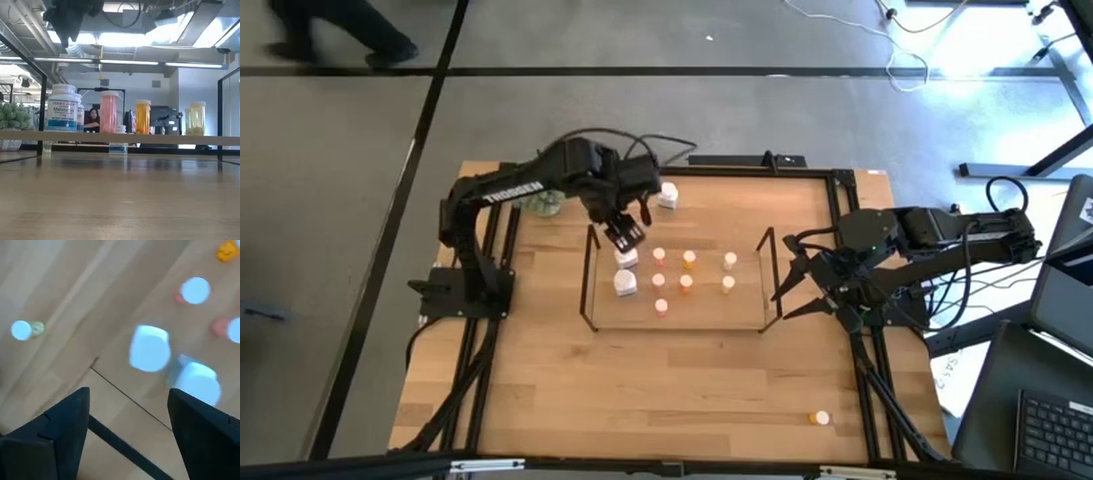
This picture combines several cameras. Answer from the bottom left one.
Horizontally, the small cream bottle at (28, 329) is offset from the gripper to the left.
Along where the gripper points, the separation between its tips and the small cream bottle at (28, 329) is 19.7 cm.
